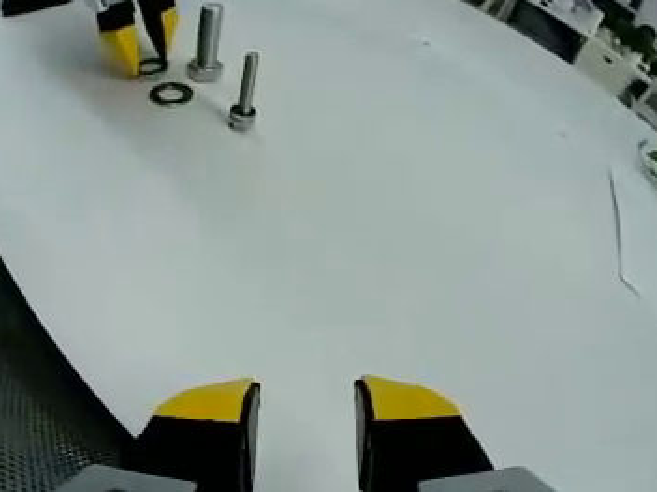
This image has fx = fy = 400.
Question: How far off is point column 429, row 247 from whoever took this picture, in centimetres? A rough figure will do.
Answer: Approx. 26 cm.

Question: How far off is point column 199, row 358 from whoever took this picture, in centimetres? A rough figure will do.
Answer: Approx. 17 cm.

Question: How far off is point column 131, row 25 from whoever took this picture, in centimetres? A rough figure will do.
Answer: Approx. 25 cm.

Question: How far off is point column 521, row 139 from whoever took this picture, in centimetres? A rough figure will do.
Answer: Approx. 42 cm.

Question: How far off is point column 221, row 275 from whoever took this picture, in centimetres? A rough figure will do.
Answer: Approx. 20 cm.

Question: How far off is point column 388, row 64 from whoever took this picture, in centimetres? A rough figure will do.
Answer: Approx. 44 cm.

